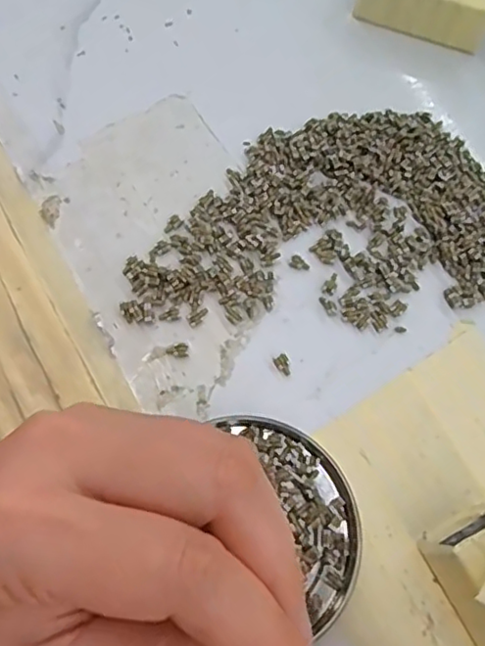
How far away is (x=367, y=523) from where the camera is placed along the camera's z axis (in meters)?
0.229

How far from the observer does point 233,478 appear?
0.140m

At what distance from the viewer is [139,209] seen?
268 millimetres

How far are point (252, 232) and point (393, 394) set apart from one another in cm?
8.8

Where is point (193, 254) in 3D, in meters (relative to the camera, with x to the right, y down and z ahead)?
(-0.020, -0.028, 0.258)

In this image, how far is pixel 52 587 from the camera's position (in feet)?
0.415

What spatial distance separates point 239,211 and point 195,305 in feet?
0.151

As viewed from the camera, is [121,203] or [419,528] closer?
[419,528]

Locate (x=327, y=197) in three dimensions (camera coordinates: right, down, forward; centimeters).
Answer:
(3.7, -5.5, 27.1)

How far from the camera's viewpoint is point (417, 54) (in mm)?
308

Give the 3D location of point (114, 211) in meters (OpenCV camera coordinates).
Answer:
(-0.055, -0.048, 0.267)

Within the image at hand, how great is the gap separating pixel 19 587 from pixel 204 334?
136mm

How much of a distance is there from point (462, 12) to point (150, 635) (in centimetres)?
29.0

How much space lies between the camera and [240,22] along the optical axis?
307 millimetres

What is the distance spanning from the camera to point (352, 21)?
1.030 feet

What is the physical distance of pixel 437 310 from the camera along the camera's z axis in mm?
260

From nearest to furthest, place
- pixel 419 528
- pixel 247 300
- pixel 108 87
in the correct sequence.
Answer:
pixel 419 528 → pixel 247 300 → pixel 108 87

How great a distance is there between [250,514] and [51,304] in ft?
0.465

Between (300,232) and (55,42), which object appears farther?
(55,42)

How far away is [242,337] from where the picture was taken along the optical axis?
0.251 metres

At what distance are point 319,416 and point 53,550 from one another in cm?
13.6

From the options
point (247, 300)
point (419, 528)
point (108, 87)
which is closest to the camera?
point (419, 528)

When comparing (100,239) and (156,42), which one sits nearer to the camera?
(100,239)
